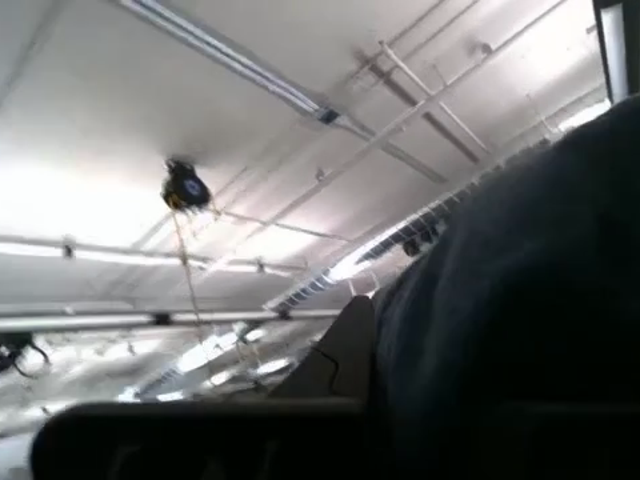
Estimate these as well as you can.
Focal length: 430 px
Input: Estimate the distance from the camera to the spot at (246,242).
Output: 13.6 ft from the camera.
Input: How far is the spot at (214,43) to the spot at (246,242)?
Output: About 7.1 ft.
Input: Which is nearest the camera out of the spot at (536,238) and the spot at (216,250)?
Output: The spot at (536,238).
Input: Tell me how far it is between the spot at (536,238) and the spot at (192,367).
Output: 18.7 ft or so.
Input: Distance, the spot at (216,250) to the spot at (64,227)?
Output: That's roughly 4.3 ft.
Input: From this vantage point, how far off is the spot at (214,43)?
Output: Approximately 7.4 ft.
